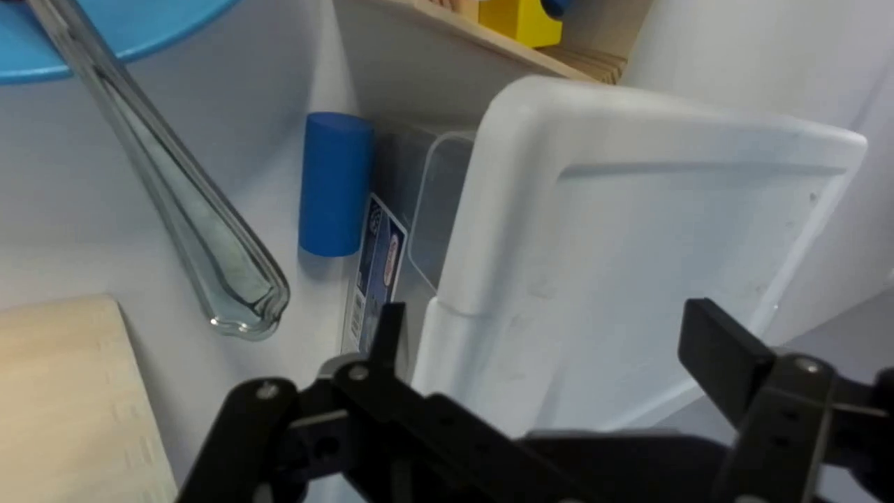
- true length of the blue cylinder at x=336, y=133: 0.066 m
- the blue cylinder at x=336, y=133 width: 0.030 m
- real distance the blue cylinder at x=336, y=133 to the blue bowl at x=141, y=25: 0.095 m
